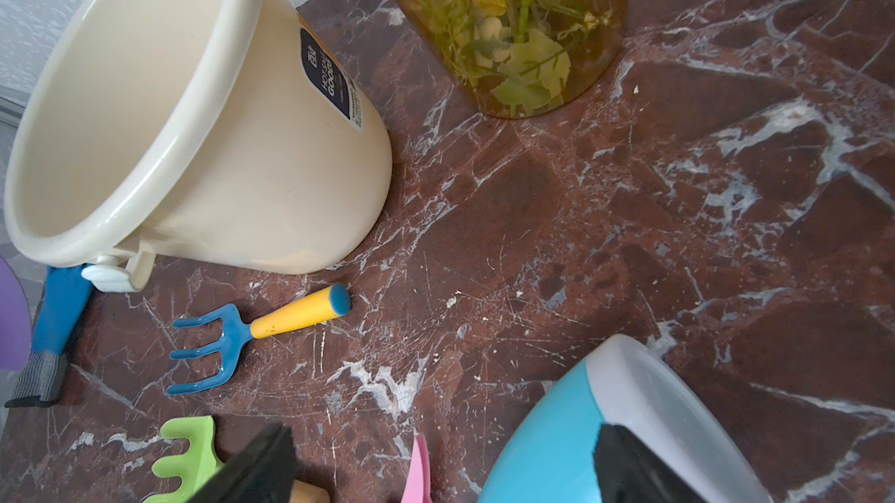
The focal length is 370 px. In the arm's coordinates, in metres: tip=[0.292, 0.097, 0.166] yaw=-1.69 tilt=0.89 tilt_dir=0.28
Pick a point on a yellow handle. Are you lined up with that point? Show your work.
Yellow handle: pixel (326, 303)
Spot straight below the gripper: (534, 405)
Gap right in the image: about -0.171 m
Gap up in the image: about 0.062 m
Image right, in the arm's axes = (cos(yaw), sin(yaw)) = (cos(-1.69), sin(-1.69)) = (-0.119, -0.993)
Image up, in the arm's axes = (-sin(yaw), cos(yaw)) = (0.993, -0.119)
Move = gap right * image right + gap up * image up = -0.171 * (-0.119, -0.993) + 0.062 * (0.993, -0.119) = (0.082, 0.162) m
Goal = tip + move = (0.292, 0.097) + (0.082, 0.162) = (0.374, 0.259) m
Length of the move = sqrt(0.082^2 + 0.162^2) = 0.182 m
Lined up (within 0.02 m)? 0.182 >= 0.02, so no
